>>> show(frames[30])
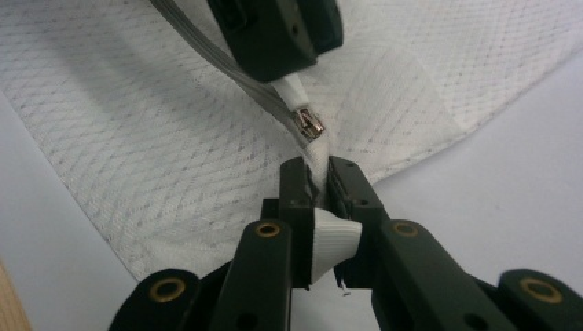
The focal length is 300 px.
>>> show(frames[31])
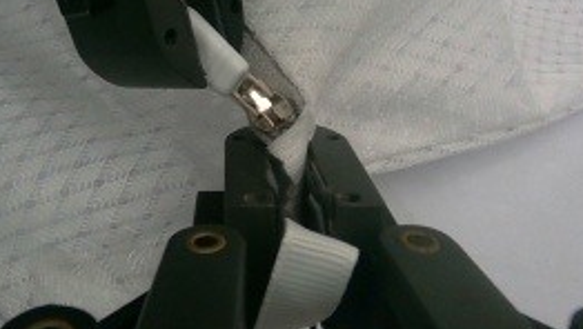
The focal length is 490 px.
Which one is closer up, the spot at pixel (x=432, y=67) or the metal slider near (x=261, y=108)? metal slider near (x=261, y=108)
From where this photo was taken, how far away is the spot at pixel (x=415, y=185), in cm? 14.0
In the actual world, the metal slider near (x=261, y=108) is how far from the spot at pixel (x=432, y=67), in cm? 8.1
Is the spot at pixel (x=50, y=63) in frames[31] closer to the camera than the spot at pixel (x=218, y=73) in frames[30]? yes
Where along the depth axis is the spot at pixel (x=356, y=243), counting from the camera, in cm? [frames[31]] 7.7
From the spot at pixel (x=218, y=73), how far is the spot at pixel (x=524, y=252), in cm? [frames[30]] 16.7
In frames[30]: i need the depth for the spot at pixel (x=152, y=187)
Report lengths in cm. 12.9
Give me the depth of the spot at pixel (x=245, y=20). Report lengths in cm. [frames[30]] 8.1
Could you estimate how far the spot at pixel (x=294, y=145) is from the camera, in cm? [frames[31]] 8.9
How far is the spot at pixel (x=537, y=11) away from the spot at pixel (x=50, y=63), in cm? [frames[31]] 16.5
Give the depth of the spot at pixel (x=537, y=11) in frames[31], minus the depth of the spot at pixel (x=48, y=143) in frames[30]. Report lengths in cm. 4.7
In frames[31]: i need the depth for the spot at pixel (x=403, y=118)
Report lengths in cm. 13.7
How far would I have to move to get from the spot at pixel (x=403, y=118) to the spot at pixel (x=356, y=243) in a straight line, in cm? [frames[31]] 6.8
